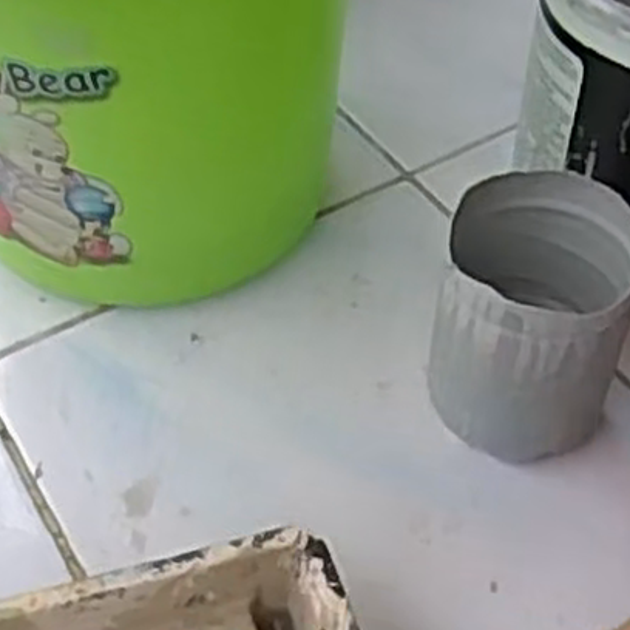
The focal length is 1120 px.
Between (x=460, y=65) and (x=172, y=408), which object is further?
(x=460, y=65)

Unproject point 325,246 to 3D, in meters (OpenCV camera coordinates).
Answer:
(0.006, -0.042, 0.675)

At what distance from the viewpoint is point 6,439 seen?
1.920 ft

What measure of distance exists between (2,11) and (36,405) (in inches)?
8.77

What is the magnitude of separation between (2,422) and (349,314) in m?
0.204

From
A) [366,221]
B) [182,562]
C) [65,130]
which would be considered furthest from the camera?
[366,221]

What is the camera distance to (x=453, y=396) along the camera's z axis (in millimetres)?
549

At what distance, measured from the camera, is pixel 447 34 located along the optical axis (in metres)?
0.782

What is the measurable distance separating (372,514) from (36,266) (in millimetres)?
236

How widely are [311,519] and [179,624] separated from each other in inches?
3.60

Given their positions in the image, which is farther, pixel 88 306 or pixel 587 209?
pixel 88 306

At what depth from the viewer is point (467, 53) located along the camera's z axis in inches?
30.53

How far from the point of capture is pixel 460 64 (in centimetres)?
76.9

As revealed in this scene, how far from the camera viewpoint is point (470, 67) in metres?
0.770

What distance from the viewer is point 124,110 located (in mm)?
514

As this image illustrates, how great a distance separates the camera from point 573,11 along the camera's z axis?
1.818 feet

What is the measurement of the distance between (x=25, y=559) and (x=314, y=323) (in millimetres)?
206

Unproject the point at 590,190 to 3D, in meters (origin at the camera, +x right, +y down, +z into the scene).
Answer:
(0.129, -0.059, 0.535)

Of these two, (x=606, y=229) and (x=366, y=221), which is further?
(x=366, y=221)

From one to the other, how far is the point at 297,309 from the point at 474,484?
146 millimetres

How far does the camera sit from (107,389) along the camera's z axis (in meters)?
0.605

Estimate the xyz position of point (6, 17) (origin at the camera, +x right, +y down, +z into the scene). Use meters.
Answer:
(-0.133, -0.129, 0.469)

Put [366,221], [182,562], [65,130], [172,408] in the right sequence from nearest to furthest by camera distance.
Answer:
[182,562], [65,130], [172,408], [366,221]
